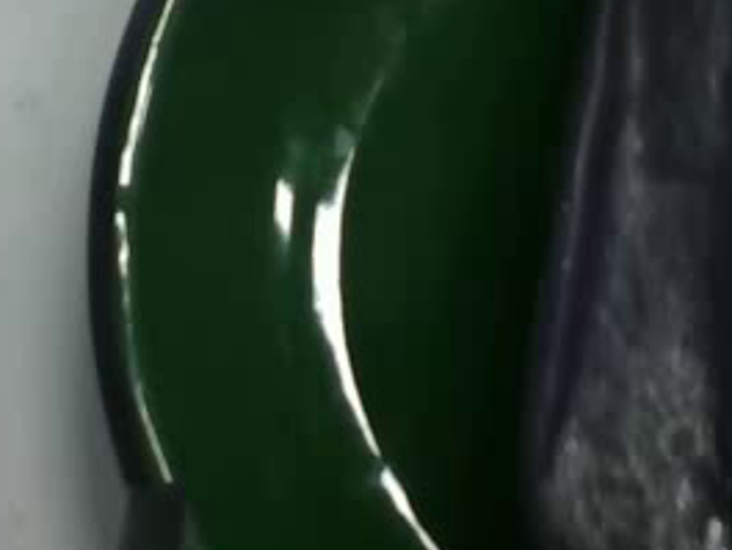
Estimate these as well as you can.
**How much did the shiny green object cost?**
I can't tell its price from the photo.

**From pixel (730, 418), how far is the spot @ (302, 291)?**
7.0 cm

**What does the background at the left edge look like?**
It is a plain, pale grey surface.

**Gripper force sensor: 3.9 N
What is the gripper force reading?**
The gripper force sensor reads 3.9 N.

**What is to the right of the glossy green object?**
A dark grey, textured object is to its right.

